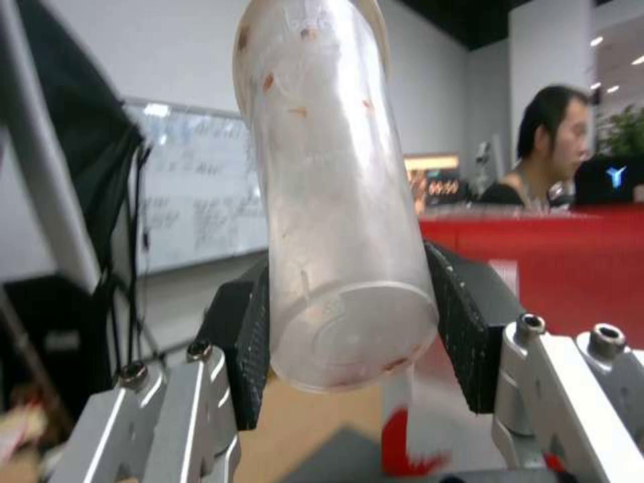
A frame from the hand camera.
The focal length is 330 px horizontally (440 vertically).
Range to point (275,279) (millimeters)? 101 millimeters from the camera.
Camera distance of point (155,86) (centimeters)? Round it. 236 centimeters from the camera.
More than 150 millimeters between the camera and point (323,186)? no
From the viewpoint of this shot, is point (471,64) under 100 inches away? no
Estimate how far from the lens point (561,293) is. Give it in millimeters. Roughly 239 millimeters from the viewpoint.
